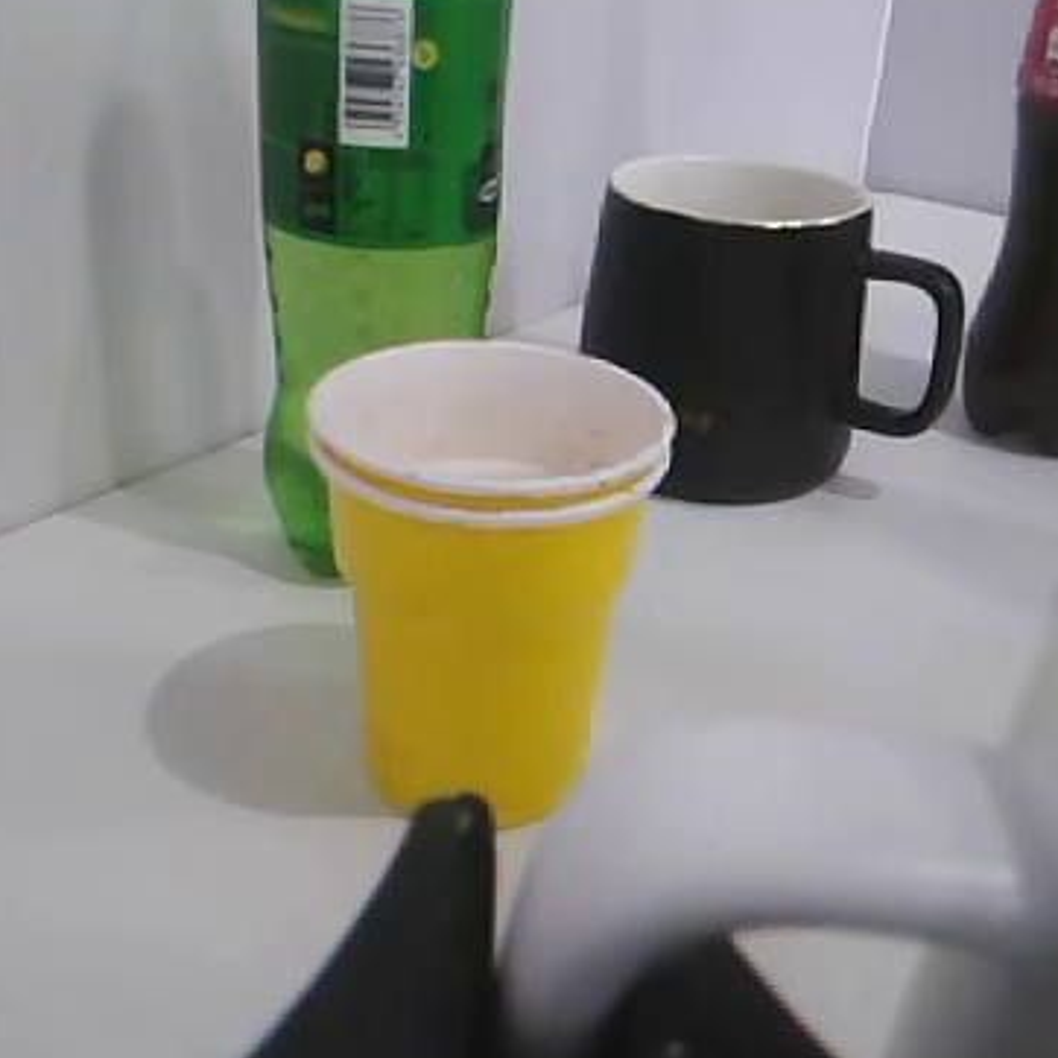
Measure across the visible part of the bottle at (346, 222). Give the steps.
True span ~ 5.5 cm
Endpoints: (267, 222), (495, 222)
Apparent span = 495 - 267 = 228 px
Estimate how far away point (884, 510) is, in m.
0.441
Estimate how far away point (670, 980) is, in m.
0.086
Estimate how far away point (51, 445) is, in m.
0.399
